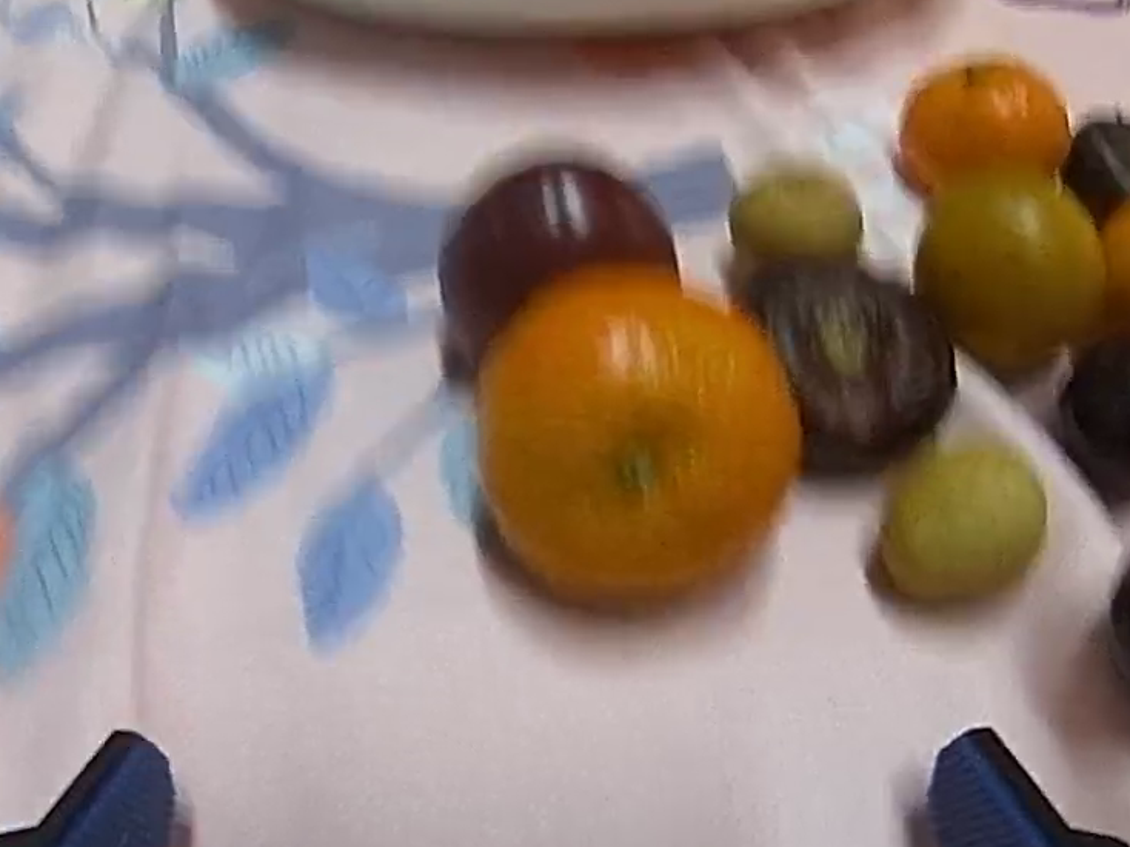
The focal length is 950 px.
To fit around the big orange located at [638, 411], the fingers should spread 4.4 centimetres.
